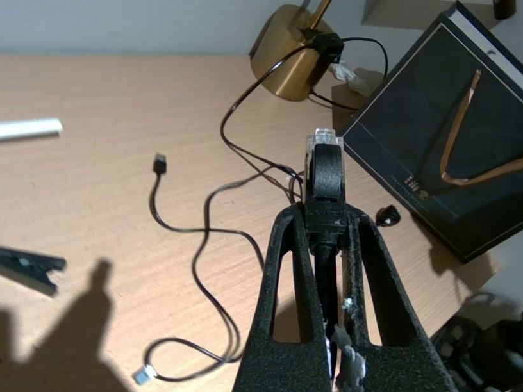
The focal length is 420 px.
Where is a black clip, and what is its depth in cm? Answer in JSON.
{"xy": [22, 266], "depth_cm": 37.6}
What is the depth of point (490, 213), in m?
0.681
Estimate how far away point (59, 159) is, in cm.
46.7
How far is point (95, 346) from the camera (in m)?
0.379
